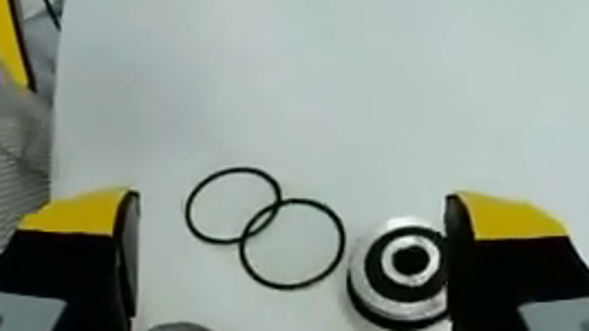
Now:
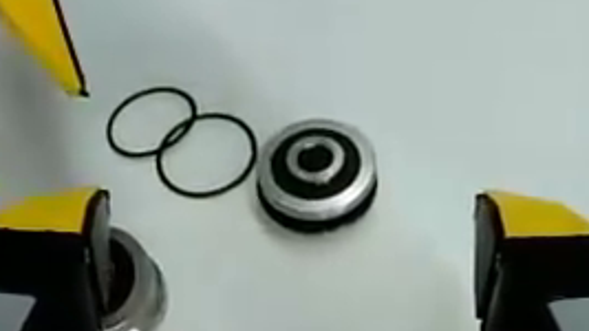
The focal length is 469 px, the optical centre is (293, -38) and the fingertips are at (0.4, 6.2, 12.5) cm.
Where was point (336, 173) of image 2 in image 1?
[431, 275]
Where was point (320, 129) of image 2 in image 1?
[416, 227]
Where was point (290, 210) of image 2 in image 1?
[382, 311]
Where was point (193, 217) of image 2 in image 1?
[278, 310]
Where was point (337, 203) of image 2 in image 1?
[430, 305]
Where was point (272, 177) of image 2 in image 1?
[365, 276]
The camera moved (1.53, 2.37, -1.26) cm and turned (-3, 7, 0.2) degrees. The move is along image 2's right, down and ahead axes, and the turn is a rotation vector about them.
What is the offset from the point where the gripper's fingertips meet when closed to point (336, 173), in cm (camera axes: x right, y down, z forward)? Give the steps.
In image 1: (431, 275)
Lens distortion: too large to triangulate
Depth by eye ≈ 14.2 cm
Right of the camera ≈ 1.4 cm
Down from the camera ≈ 6.9 cm
Offset = (right, down, depth) − fingertips = (1.4, 6.9, 14.2) − (0.4, 6.2, 12.5) = (1.0, 0.7, 1.7) cm
Would the fingertips close on that exact spot? no
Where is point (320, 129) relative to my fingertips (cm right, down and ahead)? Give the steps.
In image 1: (416, 227)
Lens distortion: too large to triangulate
Depth by eye ≈ 15.7 cm
Right of the camera ≈ 0.9 cm
Down from the camera ≈ 5.8 cm
Offset = (right, down, depth) − fingertips = (0.9, 5.8, 15.7) − (0.4, 6.2, 12.5) = (0.5, -0.4, 3.2) cm
Would the fingertips close on that exact spot? no
